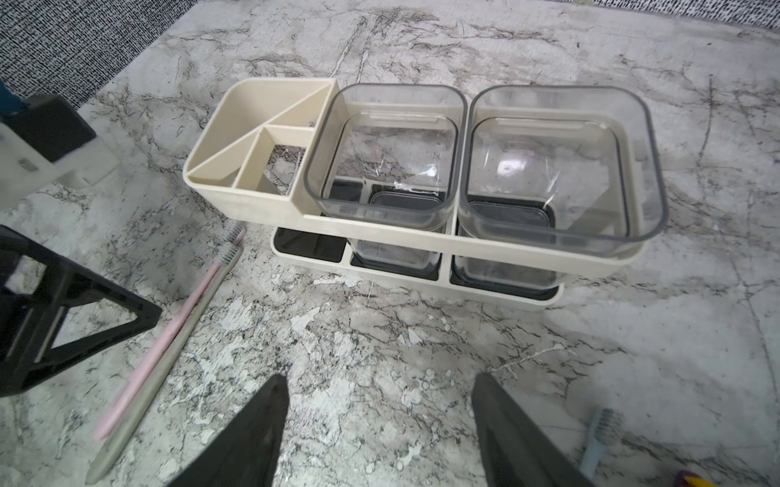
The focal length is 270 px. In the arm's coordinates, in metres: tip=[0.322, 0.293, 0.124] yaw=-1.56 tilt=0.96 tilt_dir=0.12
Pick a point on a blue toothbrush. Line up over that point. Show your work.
Blue toothbrush: pixel (599, 438)
Going straight down, the gripper lands at: (406, 391)
Error right in the image ≈ 0.113 m
Error up in the image ≈ -0.021 m
Image right, in the arm's axes = (cos(yaw), sin(yaw)) = (cos(-1.56), sin(-1.56)) = (0.011, -1.000)
Image up, in the arm's axes = (-sin(yaw), cos(yaw)) = (1.000, 0.011)
Move = error right × image right + error up × image up = 0.113 × (0.011, -1.000) + (-0.021) × (1.000, 0.011) = (-0.020, -0.113) m
Goal = tip + move = (0.322, 0.293) + (-0.020, -0.113) = (0.302, 0.180) m
Distance to move = √((-0.020)² + (-0.113)²) = 0.115 m
Lined up already (within 0.02 m)? 0.115 ≥ 0.02, so no
